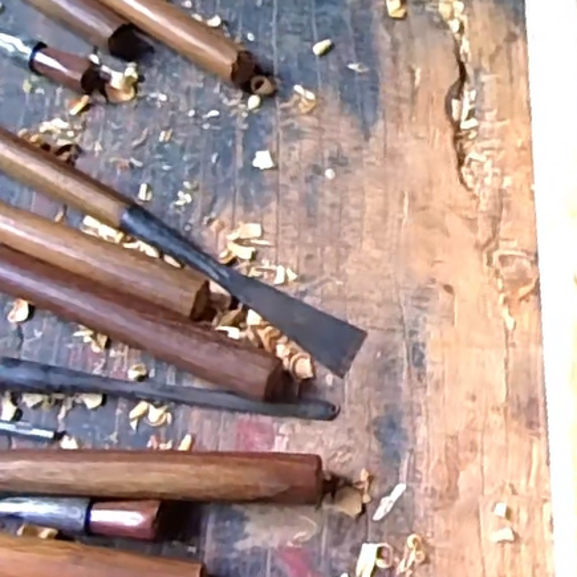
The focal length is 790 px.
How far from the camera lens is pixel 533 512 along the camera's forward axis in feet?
0.922

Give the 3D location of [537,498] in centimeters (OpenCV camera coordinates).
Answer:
(9.0, 7.6, 28.3)

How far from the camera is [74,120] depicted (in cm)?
35.7

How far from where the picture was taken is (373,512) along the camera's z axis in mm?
282

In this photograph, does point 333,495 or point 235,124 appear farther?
point 235,124

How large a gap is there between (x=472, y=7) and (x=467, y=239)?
0.413ft

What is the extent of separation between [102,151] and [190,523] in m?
0.165

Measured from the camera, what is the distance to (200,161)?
0.346 metres

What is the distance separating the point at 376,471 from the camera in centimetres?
28.8

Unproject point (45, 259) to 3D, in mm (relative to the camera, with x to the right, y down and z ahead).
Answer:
(-96, -11, 315)

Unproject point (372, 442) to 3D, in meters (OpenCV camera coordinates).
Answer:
(0.031, 0.057, 0.293)

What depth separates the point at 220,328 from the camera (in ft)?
0.990

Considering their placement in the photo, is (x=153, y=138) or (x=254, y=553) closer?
(x=254, y=553)

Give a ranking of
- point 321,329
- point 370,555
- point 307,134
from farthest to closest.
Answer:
point 307,134 > point 321,329 > point 370,555

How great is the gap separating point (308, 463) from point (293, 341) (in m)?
0.054

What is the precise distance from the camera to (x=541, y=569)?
27.3cm

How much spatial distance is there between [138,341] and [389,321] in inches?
3.83

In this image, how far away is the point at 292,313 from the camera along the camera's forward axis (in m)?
0.312

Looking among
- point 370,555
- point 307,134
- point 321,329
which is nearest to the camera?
point 370,555

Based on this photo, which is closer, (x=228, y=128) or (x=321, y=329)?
(x=321, y=329)

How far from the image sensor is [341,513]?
0.281m

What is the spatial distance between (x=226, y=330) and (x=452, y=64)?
16.8cm

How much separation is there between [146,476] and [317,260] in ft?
0.362
